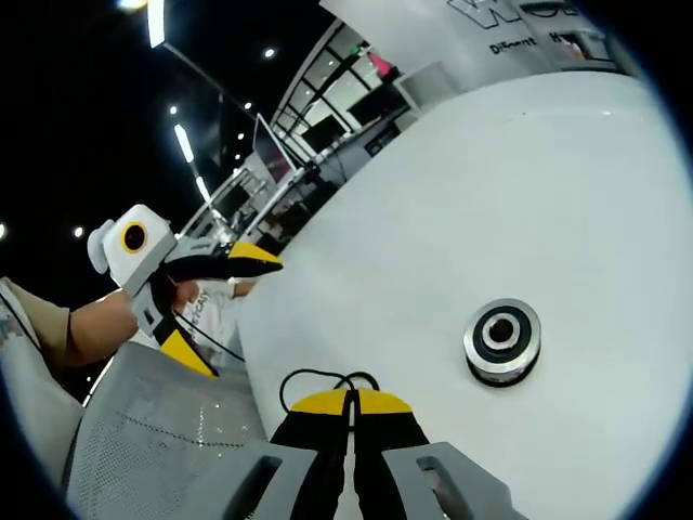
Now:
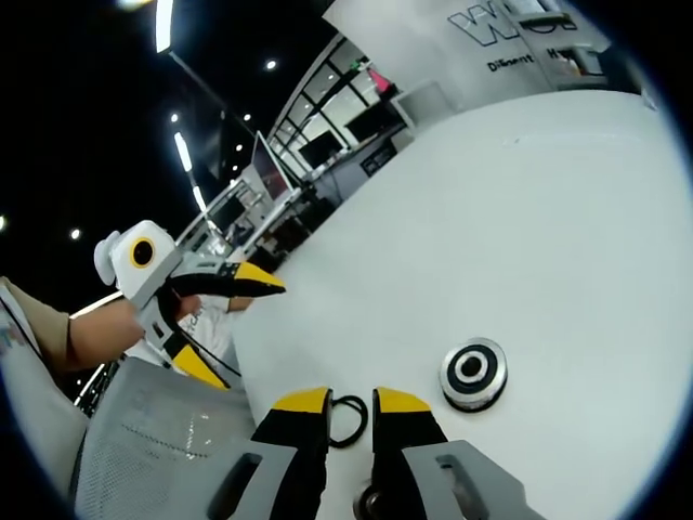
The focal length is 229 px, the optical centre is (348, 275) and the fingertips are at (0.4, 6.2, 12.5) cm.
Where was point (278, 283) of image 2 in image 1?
[275, 259]
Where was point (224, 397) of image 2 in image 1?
[226, 383]
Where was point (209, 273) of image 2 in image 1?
[203, 254]
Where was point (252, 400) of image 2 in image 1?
[255, 385]
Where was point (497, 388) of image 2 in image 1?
[531, 355]
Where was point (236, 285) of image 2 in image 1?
[231, 264]
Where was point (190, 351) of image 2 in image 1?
[178, 336]
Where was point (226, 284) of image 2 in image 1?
[221, 264]
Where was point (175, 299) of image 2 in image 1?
[171, 285]
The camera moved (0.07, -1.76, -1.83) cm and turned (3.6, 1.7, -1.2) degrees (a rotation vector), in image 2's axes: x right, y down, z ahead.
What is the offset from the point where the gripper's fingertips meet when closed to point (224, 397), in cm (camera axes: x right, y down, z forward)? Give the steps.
Same point in image 1: (226, 383)
Lens distortion: too large to triangulate
Depth: about 26.2 cm
Right of the camera: about -18.0 cm
Down from the camera: about 17.5 cm
From the fingertips = (right, down, depth) - fingertips = (-18.0, 17.5, 26.2) - (0.4, 6.2, 12.5) = (-18.4, 11.3, 13.7) cm
Is that point where the fingertips would close? no
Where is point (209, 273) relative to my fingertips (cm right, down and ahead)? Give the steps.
Same point in image 1: (203, 254)
Lens distortion: too large to triangulate
Depth: about 18.9 cm
Right of the camera: about -13.2 cm
Down from the camera: about -0.2 cm
From the fingertips = (right, down, depth) - fingertips = (-13.2, -0.2, 18.9) - (0.4, 6.2, 12.5) = (-13.6, -6.4, 6.4) cm
Is that point where the fingertips would close? no
